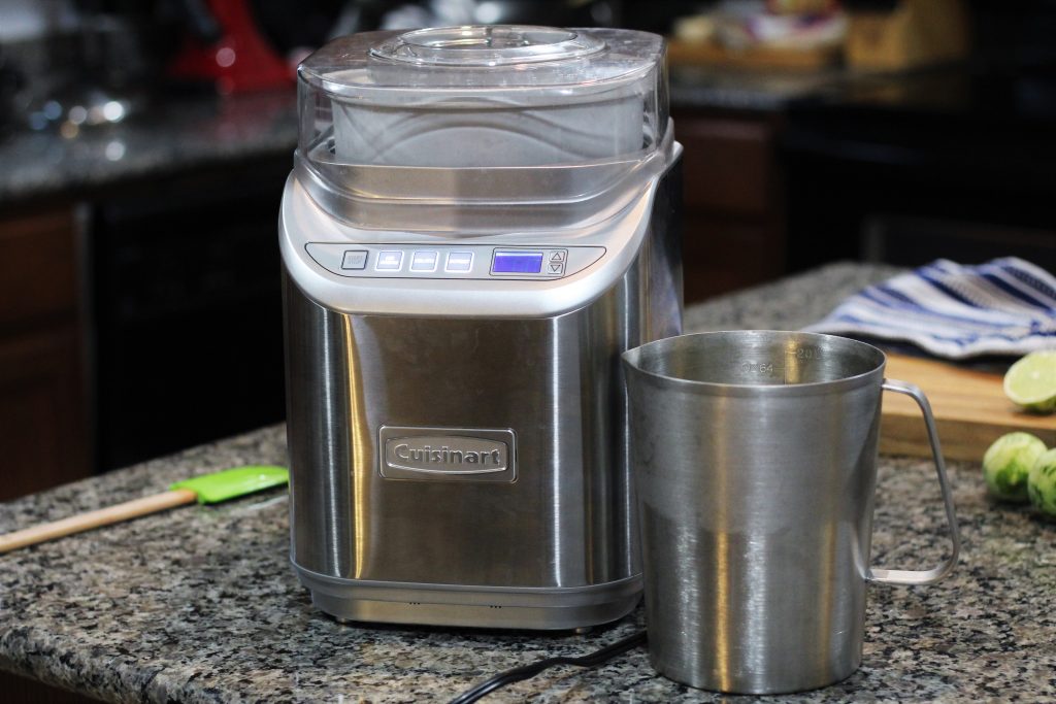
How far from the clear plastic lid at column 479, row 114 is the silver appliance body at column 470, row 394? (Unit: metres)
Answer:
I get 0.16 meters.
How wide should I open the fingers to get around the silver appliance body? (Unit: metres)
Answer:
Roughly 0.19 meters.
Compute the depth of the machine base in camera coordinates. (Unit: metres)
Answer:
I'd estimate 1.25 meters.
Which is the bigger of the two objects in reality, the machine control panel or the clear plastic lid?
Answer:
The clear plastic lid comes out bigger.
